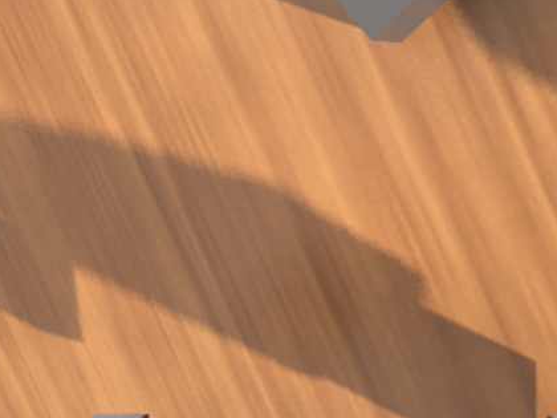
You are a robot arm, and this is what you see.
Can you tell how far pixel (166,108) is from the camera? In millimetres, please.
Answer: ~142 mm
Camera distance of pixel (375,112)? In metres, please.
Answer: ~0.122 m
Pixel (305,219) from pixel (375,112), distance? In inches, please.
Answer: ~1.1 in
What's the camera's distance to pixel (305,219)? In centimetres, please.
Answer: ~13.4 cm
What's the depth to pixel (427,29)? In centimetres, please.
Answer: ~11.5 cm
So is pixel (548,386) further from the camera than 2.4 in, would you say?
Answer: yep
